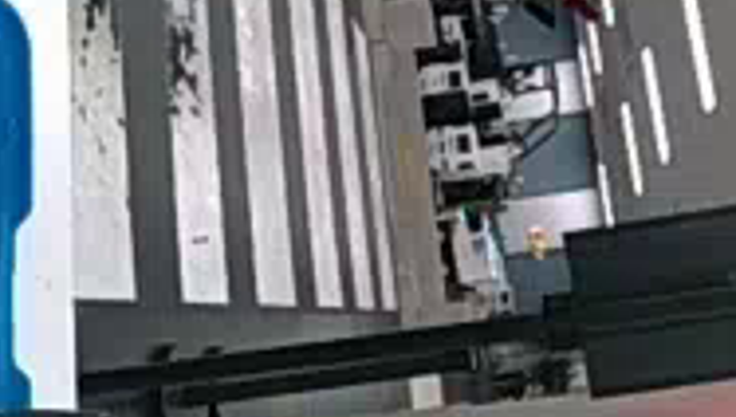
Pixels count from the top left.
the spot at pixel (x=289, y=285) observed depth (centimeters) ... 392
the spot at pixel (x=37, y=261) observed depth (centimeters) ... 62
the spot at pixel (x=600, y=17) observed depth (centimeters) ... 820
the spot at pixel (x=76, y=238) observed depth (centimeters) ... 217
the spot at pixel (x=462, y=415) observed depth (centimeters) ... 267
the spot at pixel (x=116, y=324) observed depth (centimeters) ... 232
